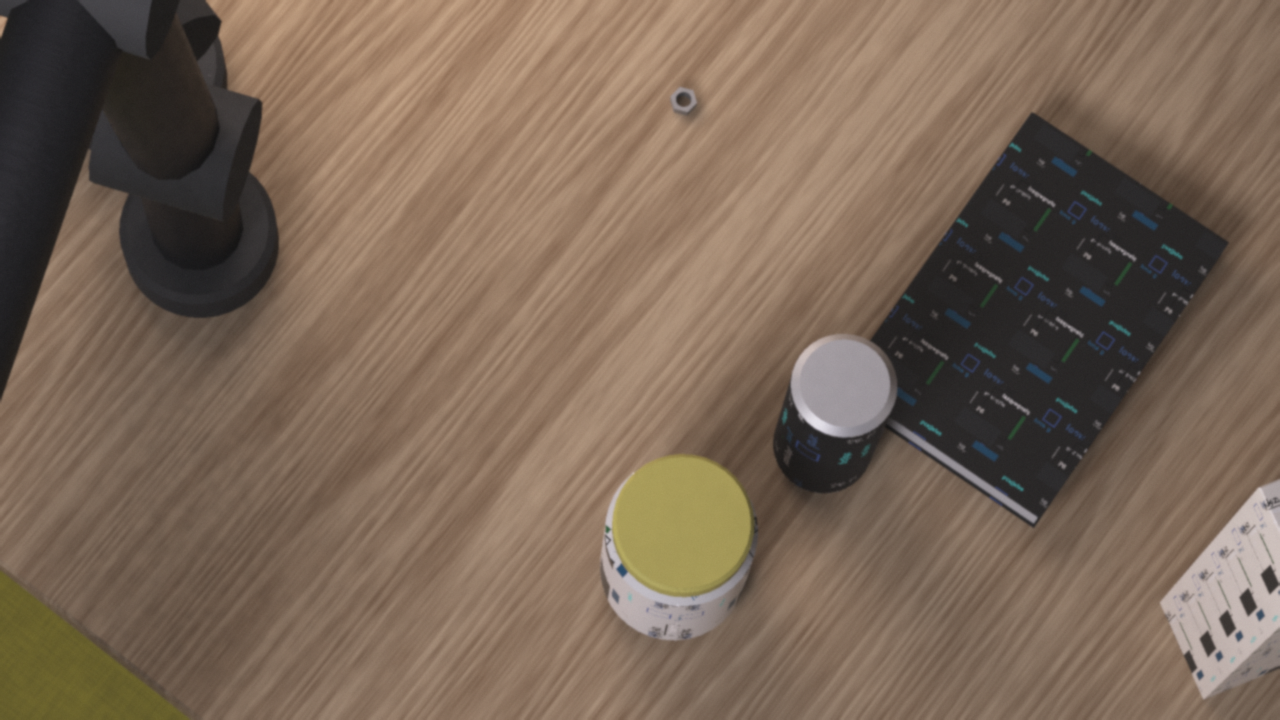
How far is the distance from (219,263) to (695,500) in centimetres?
29.5

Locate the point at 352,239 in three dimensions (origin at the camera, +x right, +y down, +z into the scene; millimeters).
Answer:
(-154, -64, 2069)

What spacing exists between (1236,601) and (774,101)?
0.40 metres

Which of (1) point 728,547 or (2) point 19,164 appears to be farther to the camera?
(1) point 728,547

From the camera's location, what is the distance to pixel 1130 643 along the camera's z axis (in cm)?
202.8

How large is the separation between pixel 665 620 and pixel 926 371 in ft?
0.66

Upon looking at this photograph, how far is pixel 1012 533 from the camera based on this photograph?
204.1 cm

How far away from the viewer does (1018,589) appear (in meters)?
2.03

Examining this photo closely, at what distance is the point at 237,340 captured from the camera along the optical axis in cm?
205.2

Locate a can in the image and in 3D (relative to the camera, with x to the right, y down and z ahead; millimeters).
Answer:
[834,413], at (96, 27, 1916)

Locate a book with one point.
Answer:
(1038, 316)

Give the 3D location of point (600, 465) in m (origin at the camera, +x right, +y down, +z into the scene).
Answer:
(-0.021, 0.056, 2.042)

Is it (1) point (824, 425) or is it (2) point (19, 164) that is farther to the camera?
(1) point (824, 425)

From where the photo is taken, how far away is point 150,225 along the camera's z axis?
1.99 m

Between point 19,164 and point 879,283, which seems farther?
point 879,283

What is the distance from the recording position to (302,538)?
6.646 ft

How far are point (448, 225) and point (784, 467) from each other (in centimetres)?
22.4

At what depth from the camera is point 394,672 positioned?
79.11 inches

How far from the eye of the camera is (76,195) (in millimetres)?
2069
